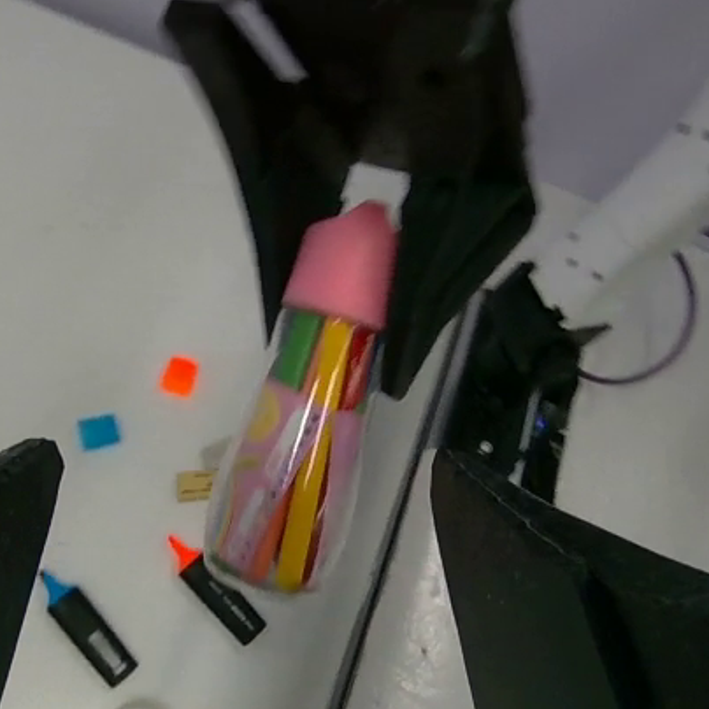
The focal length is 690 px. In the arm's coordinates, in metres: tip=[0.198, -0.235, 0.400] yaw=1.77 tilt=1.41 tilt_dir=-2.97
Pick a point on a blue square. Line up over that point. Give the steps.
Blue square: at (99, 432)
Going straight down, the gripper lands at: (154, 684)
Gap right in the picture ≈ -0.062 m
Gap up in the picture ≈ 0.186 m
Picture right, in the arm's axes = (cos(yaw), sin(yaw)) = (cos(1.77), sin(1.77)) = (-0.198, 0.980)
Picture up, in the arm's axes = (-sin(yaw), cos(yaw)) = (-0.980, -0.198)
Move = gap right × picture right + gap up × picture up = -0.062 × (-0.198, 0.980) + 0.186 × (-0.980, -0.198) = (-0.170, -0.098) m
New position = tip + move = (0.198, -0.235) + (-0.170, -0.098) = (0.028, -0.333) m
Distance to move = √((-0.170)² + (-0.098)²) = 0.196 m
Already lined up (within 0.02 m)? 0.196 ≥ 0.02, so no
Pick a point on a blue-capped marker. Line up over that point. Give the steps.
Blue-capped marker: at (76, 615)
Going straight down, the gripper lands at: (154, 684)
Gap right in the picture ≈ -0.060 m
Gap up in the picture ≈ 0.042 m
Picture right, in the arm's axes = (cos(yaw), sin(yaw)) = (cos(1.77), sin(1.77)) = (-0.198, 0.980)
Picture up, in the arm's axes = (-sin(yaw), cos(yaw)) = (-0.980, -0.198)
Move = gap right × picture right + gap up × picture up = -0.060 × (-0.198, 0.980) + 0.042 × (-0.980, -0.198) = (-0.029, -0.067) m
New position = tip + move = (0.198, -0.235) + (-0.029, -0.067) = (0.169, -0.302) m
Distance to move = √((-0.029)² + (-0.067)²) = 0.073 m
Already lined up (within 0.02 m)? 0.073 ≥ 0.02, so no
